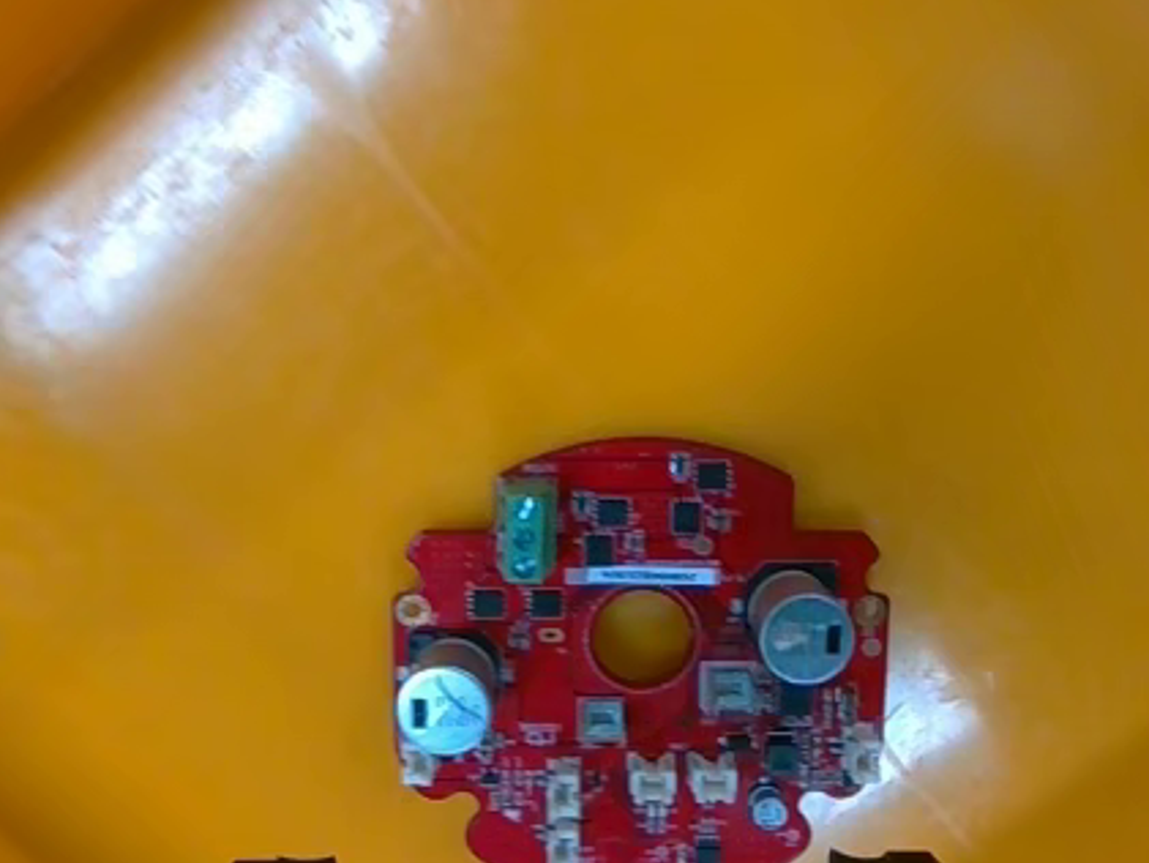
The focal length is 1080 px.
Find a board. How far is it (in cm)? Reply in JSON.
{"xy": [642, 670], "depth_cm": 20.1}
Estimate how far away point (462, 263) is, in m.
0.184
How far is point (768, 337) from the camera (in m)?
0.189
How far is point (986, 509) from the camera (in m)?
0.199
